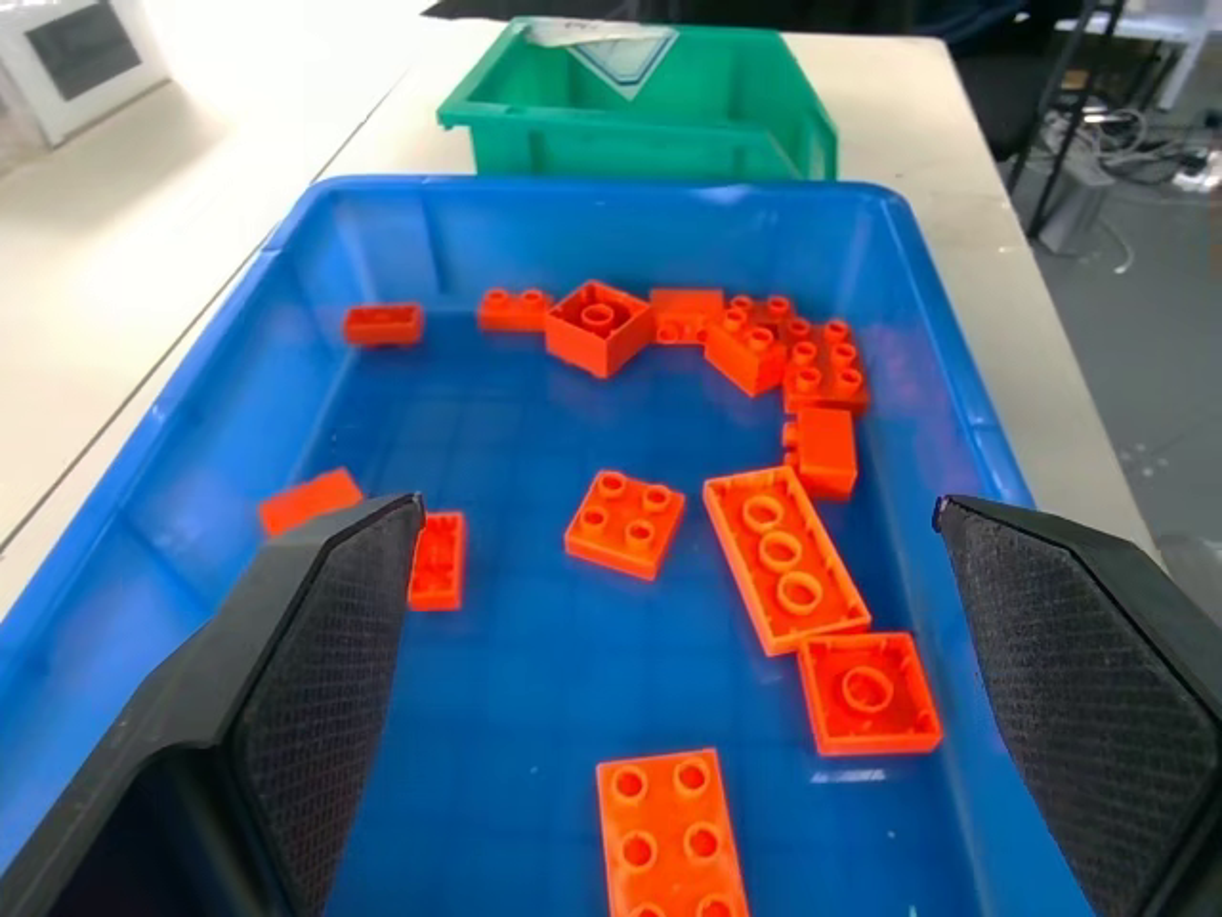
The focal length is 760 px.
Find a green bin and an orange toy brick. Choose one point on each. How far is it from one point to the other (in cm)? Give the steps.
Green bin: pixel (728, 106), depth ≈ 40.2 cm
Orange toy brick: pixel (669, 831), depth ≈ 17.4 cm
Gap across the image ≈ 28.2 cm
Depth gap = 40.2 − 17.4 = 22.8 cm
Straight-line distance = √(gap across the image² + depth gap²) = √(28.2² + 22.8²) = 36.3 cm
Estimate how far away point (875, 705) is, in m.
0.192
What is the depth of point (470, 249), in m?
0.313
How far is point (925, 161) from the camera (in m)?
0.432
